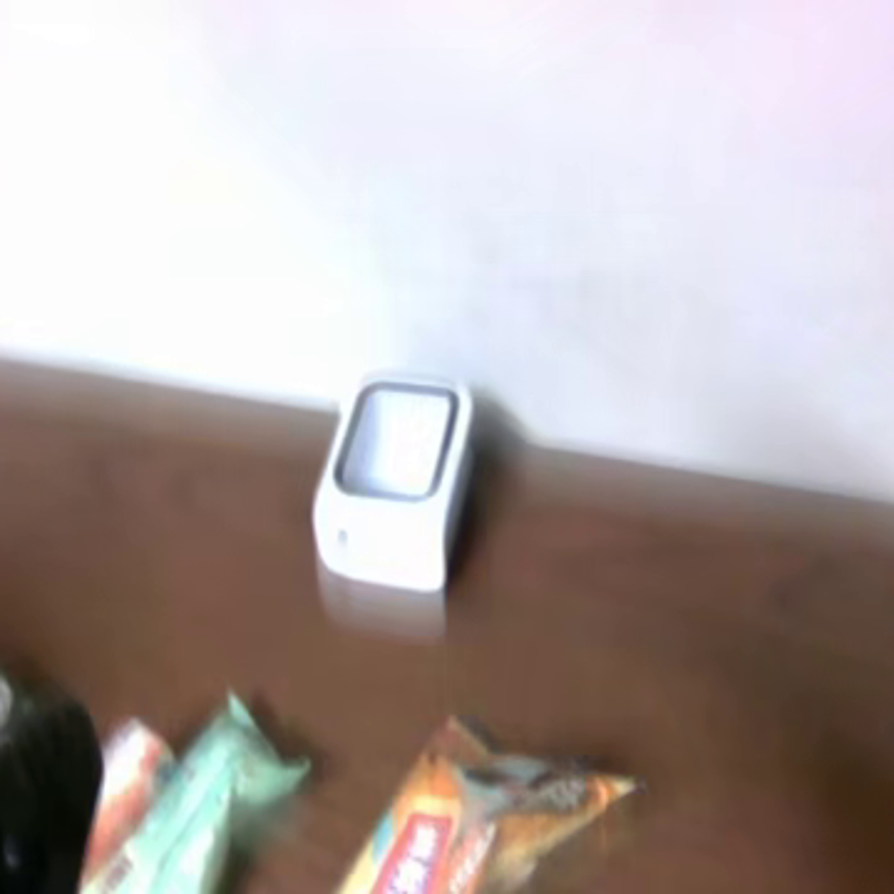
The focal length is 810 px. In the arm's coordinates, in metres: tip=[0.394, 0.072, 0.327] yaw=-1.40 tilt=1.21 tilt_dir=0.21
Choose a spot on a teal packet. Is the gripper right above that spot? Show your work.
Teal packet: at (234, 781)
Spot straight below the gripper: below the picture
Offset right in the picture ≈ -0.147 m
Offset up in the picture ≈ 0.115 m
Picture right, in the arm's axes = (cos(yaw), sin(yaw)) = (cos(-1.40), sin(-1.40)) = (0.170, -0.985)
Picture up, in the arm's axes = (-sin(yaw), cos(yaw)) = (0.985, 0.170)
Move = offset right × picture right + offset up × picture up = -0.147 × (0.170, -0.985) + 0.115 × (0.985, 0.170) = (0.088, 0.164) m
Goal = tip + move = (0.394, 0.072) + (0.088, 0.164) = (0.482, 0.236) m
Length of the move = √(0.088² + 0.164²) = 0.186 m
Lined up (within 0.02 m)? 0.186 ≥ 0.02, so no
